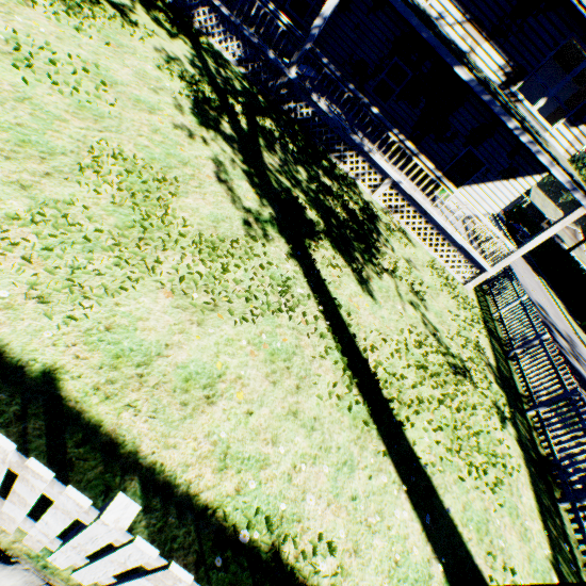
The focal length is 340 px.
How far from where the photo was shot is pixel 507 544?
204 inches

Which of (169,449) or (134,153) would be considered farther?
(134,153)

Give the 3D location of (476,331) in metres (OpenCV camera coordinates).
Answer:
(5.72, 1.23, 10.79)

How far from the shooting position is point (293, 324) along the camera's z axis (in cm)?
521

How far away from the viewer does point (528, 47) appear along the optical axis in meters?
13.4

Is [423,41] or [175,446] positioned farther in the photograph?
[423,41]

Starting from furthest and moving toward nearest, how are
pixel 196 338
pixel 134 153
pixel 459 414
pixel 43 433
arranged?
pixel 459 414
pixel 134 153
pixel 196 338
pixel 43 433

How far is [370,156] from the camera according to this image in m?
12.2

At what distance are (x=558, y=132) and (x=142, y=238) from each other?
17.2 m

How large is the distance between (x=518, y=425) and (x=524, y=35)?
14175 millimetres

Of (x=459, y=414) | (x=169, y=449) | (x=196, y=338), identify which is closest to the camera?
(x=169, y=449)

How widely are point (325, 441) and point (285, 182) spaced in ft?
20.5

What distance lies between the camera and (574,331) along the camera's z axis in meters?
25.7

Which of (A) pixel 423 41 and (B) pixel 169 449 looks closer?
(B) pixel 169 449

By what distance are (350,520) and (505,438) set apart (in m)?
5.47

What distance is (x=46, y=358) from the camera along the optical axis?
111 inches

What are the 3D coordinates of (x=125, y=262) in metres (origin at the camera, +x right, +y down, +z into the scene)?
(-1.97, -0.35, 3.94)

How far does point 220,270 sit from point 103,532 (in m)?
3.66

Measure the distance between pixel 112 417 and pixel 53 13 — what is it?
7.71 meters

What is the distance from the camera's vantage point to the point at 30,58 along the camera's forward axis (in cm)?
517

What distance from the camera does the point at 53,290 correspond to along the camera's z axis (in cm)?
320

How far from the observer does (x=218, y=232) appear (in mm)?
5453

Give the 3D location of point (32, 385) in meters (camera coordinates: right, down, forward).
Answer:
(-2.07, 0.73, 2.63)
